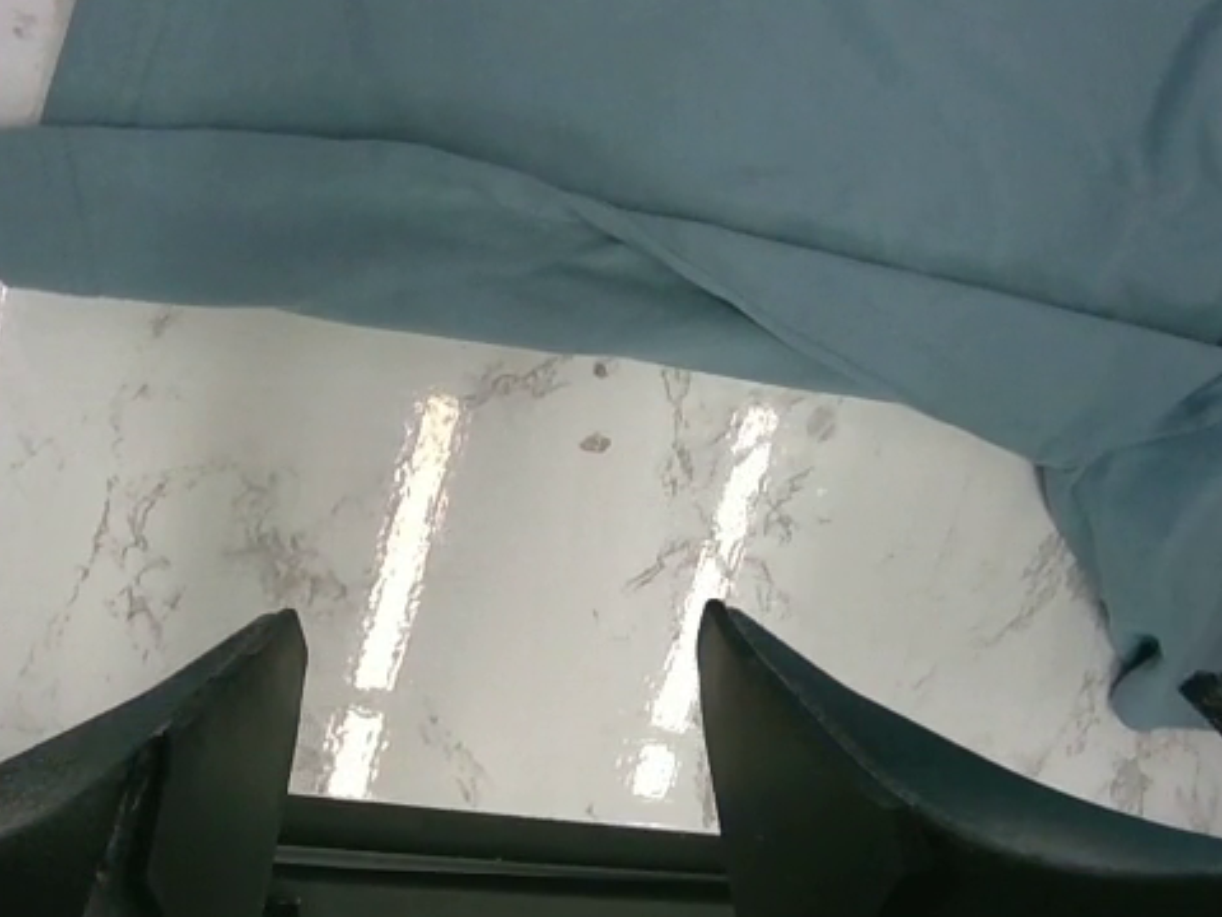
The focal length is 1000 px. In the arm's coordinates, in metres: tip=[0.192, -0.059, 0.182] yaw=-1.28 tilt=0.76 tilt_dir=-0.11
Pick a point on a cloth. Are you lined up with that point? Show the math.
Cloth: pixel (958, 156)
Where the gripper would land if lowered straight down: (303, 470)
Error right in the image: about 0.243 m
Error up in the image: about 0.105 m
Image right, in the arm's axes = (cos(yaw), sin(yaw)) = (cos(-1.28), sin(-1.28)) = (0.287, -0.958)
Image up, in the arm's axes = (-sin(yaw), cos(yaw)) = (0.958, 0.287)
Move = error right * image right + error up * image up = 0.243 * (0.287, -0.958) + 0.105 * (0.958, 0.287) = (0.170, -0.203) m
Target = tip + move = (0.192, -0.059) + (0.170, -0.203) = (0.362, -0.262) m
Length of the move = sqrt(0.170^2 + (-0.203)^2) = 0.265 m
Lined up (within 0.02 m)? 0.265 >= 0.02, so no
